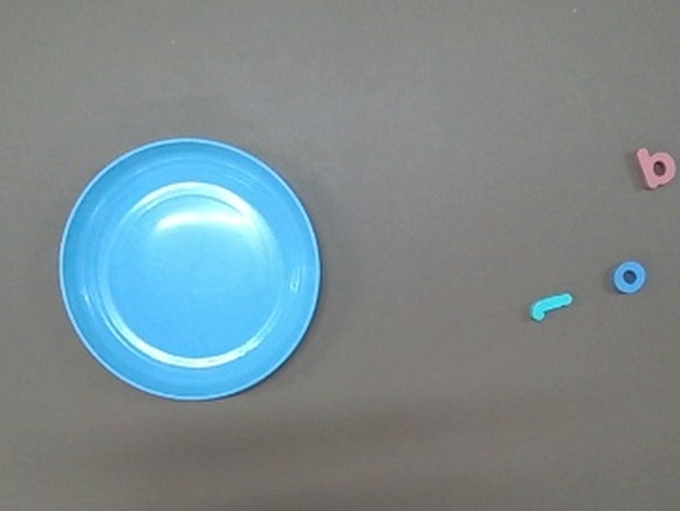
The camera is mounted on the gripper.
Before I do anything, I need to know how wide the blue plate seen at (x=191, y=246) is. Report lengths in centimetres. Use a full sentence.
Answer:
The blue plate seen at (x=191, y=246) measures 19.6 cm across.
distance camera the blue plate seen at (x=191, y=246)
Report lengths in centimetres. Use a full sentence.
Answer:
The camera sees the blue plate seen at (x=191, y=246) at a depth of 57.1 cm.
